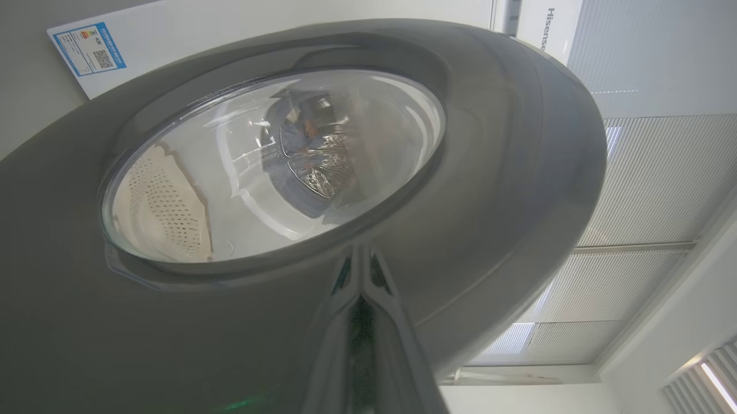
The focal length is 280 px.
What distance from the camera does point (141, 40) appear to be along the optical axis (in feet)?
1.317

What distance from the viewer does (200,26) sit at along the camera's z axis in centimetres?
38.4

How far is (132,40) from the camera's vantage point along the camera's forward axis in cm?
40.3

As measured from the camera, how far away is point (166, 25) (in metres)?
0.387

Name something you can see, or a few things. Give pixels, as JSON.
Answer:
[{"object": "part-open washing machine door", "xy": [518, 172]}]

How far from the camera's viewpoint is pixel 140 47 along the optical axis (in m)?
0.408

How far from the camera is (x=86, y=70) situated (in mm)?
437

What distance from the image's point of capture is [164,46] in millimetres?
404
